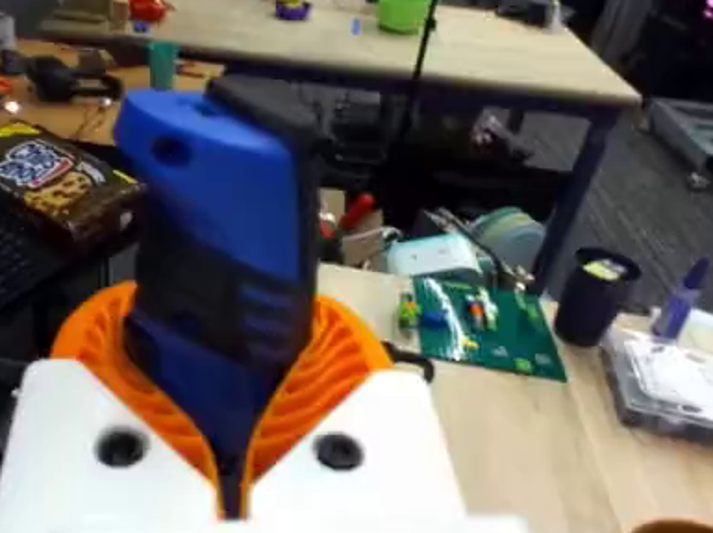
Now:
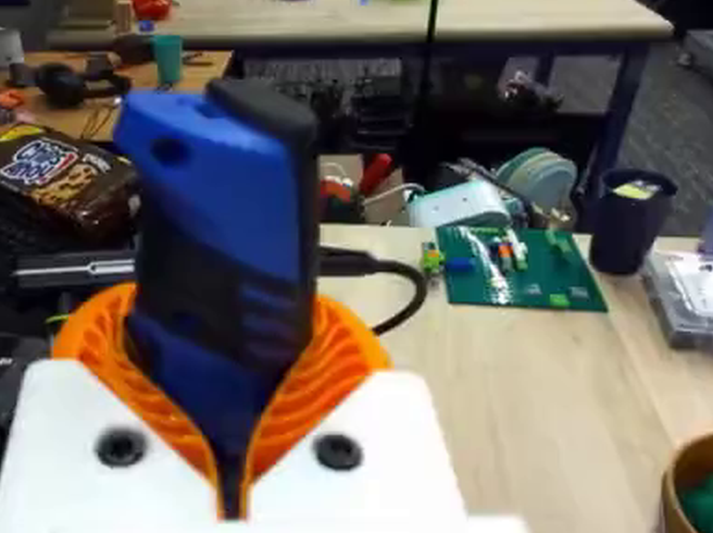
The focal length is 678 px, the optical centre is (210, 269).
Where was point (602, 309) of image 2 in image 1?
[562, 379]
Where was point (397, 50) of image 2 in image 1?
[381, 85]
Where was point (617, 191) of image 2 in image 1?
[587, 268]
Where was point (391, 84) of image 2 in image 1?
[369, 112]
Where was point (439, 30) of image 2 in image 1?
[425, 71]
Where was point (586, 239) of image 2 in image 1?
[552, 307]
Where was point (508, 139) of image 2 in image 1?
[476, 185]
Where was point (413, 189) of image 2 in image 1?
[392, 233]
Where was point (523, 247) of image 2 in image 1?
[494, 307]
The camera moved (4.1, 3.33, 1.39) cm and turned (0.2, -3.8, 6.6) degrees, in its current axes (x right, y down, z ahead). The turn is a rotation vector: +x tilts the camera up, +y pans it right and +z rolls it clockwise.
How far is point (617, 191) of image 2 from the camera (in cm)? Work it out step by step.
Same point in image 1: (587, 268)
Lens distortion: small
Corrected for the turn = (587, 268) rotated by (-0.2, 3.8, -6.6) degrees = (645, 223)
Parallax in y = 223 − 191 = 32 px
Pixels from centre = 223 − 269 = -46 px
Depth = (focal length × move down − pixels from centre × move ahead) ÷ parallax = (678 × 3.33 − (-46) × 1.39) ÷ 32 = (2257.74 − (-63.94)) ÷ 32 = 2321.68 ÷ 32 = 72.6 cm
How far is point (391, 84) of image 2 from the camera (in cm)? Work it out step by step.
Same point in image 1: (369, 112)
Lens distortion: small
Corrected for the turn = (369, 112) rotated by (-0.2, 3.8, -6.6) degrees = (398, 92)
Parallax in y = 92 − 84 = 8 px, too small to triangulate
Depth by eye ≈ 315.8 cm
